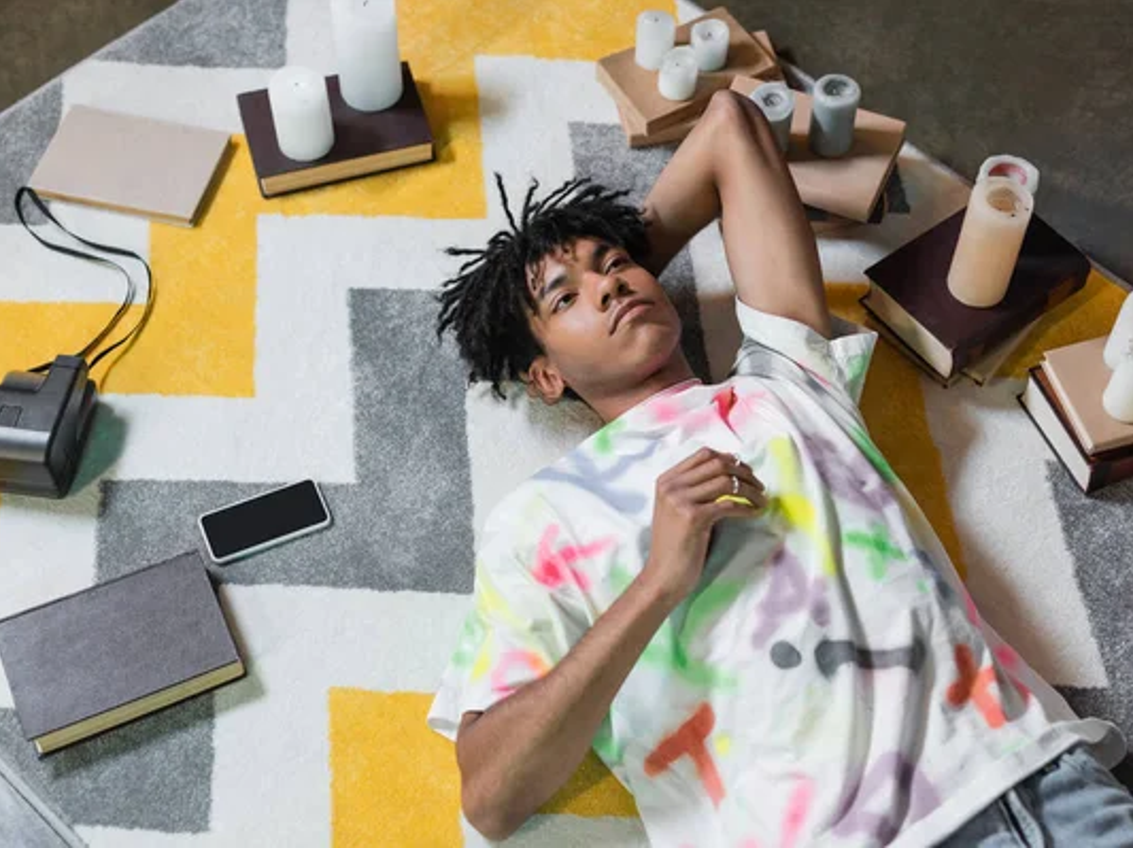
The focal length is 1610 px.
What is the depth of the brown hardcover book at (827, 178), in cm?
224.8
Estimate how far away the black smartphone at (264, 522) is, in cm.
195.8
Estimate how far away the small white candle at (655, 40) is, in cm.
233.8
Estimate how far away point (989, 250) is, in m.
2.035
